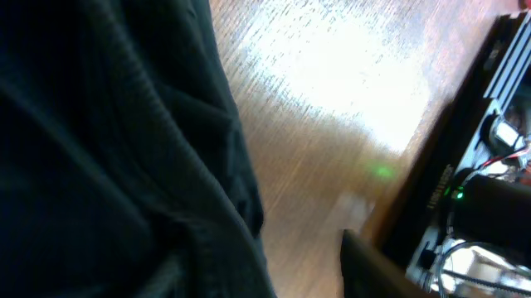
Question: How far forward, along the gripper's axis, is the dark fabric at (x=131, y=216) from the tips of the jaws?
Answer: 1.6 cm

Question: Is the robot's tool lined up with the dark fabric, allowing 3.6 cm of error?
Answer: no

